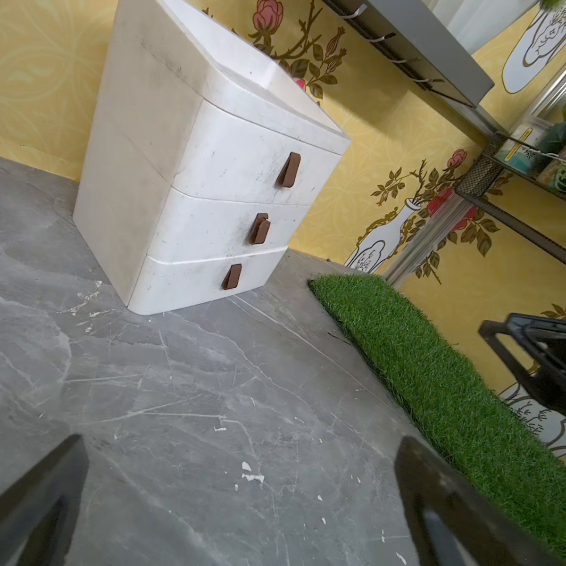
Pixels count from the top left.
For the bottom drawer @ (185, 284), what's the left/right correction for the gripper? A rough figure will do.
left by 6 cm
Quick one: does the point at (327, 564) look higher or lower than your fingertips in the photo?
lower
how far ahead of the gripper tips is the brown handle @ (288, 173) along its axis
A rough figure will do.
about 31 cm
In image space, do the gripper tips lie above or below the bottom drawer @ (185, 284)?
below
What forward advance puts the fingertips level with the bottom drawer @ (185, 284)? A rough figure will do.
about 27 cm
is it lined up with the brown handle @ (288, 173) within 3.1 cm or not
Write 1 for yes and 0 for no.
0
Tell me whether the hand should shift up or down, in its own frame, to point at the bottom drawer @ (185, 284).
down
